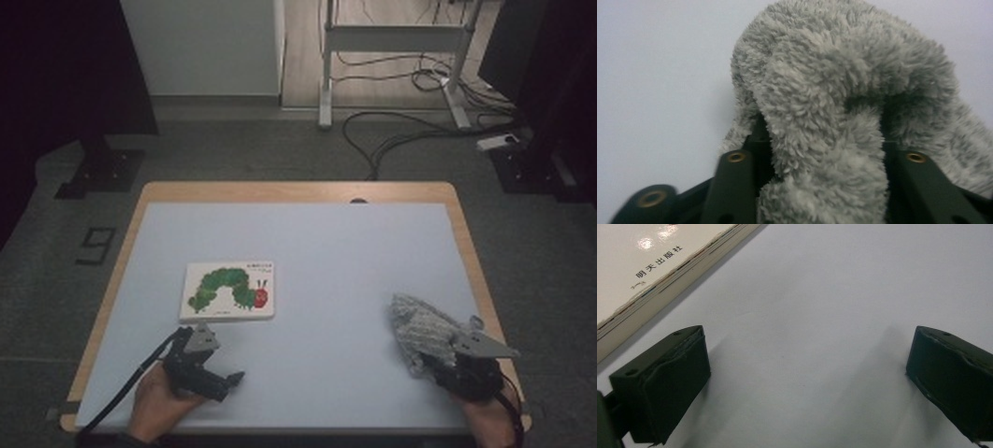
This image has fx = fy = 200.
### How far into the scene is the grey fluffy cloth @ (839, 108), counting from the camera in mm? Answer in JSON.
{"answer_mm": 72}

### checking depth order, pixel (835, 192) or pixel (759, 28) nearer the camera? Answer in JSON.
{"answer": "pixel (835, 192)"}

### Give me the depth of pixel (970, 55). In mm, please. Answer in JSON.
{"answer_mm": 176}

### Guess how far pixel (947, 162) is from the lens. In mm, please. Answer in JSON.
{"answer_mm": 89}

